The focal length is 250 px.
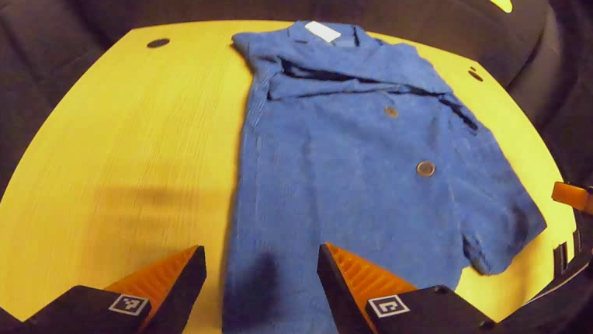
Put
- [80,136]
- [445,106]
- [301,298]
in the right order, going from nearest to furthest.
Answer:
[301,298]
[80,136]
[445,106]

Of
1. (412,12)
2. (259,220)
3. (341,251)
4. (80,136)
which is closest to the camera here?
(341,251)

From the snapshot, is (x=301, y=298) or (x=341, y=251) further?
(x=301, y=298)

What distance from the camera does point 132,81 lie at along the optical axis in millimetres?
336

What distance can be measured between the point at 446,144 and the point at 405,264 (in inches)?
7.78

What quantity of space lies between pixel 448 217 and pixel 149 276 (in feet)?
0.88

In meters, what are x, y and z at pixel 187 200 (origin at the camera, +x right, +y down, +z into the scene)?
(-0.107, 0.037, 0.225)

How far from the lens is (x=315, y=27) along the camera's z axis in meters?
0.51

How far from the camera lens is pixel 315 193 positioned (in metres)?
0.24

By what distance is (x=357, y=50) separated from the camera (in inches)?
16.91

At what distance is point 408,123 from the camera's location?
318mm

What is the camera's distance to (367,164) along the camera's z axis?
0.27 meters

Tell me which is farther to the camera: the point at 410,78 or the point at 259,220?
the point at 410,78

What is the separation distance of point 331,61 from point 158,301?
0.42m

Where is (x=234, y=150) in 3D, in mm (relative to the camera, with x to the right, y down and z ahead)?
(-69, -21, 270)

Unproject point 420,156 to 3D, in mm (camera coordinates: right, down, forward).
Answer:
(153, -14, 278)

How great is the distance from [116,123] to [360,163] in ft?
1.07

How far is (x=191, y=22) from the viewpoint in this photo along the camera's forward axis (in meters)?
0.49

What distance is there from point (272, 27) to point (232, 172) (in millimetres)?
465

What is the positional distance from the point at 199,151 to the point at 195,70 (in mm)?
204

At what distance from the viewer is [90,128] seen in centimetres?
26.3

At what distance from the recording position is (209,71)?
0.36 metres

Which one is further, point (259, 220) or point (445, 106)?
point (445, 106)
